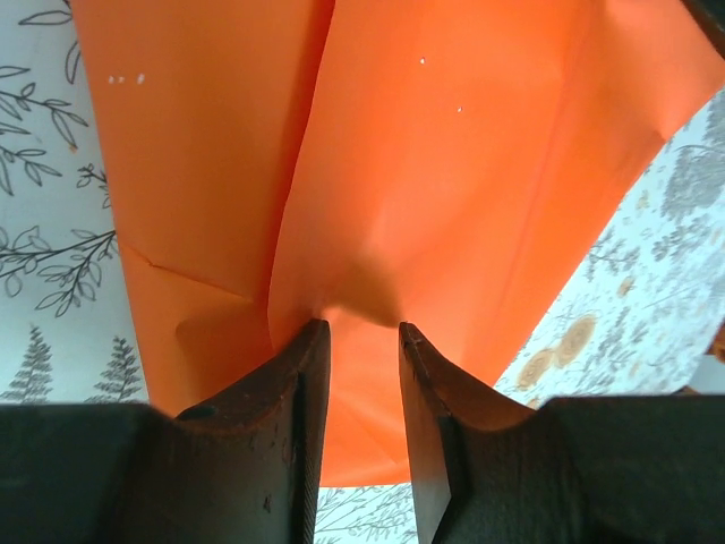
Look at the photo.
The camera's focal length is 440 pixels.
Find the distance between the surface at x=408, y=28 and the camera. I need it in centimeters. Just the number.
12.1
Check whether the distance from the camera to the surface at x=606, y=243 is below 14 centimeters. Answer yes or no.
No
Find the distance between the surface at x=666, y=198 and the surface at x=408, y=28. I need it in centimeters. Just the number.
24.0
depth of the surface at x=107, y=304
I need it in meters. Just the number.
0.108
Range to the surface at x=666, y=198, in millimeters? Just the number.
277
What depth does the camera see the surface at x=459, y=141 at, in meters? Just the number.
0.148
